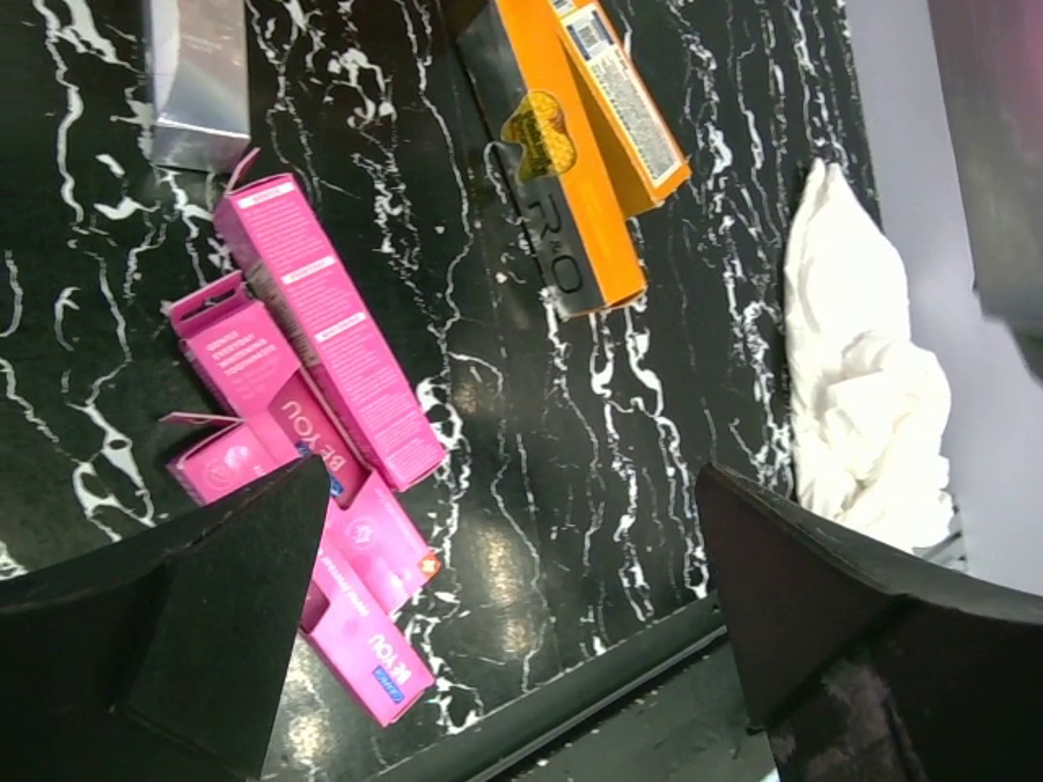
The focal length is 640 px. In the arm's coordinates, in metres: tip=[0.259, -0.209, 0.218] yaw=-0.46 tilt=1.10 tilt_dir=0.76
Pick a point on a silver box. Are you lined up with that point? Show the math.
Silver box: pixel (198, 36)
Going straight down, the gripper lands at: (287, 475)
Error right in the picture ≈ -0.061 m
Error up in the picture ≈ 0.185 m
Picture right, in the arm's axes = (cos(yaw), sin(yaw)) = (cos(-0.46), sin(-0.46)) = (0.896, -0.444)
Picture up, in the arm's axes = (-sin(yaw), cos(yaw)) = (0.444, 0.896)
Move = error right * picture right + error up * picture up = -0.061 * (0.896, -0.444) + 0.185 * (0.444, 0.896) = (0.027, 0.193) m
Target = tip + move = (0.259, -0.209) + (0.027, 0.193) = (0.286, -0.016) m
Length of the move = sqrt(0.027^2 + 0.193^2) = 0.195 m
Lined up (within 0.02 m)? 0.195 >= 0.02, so no
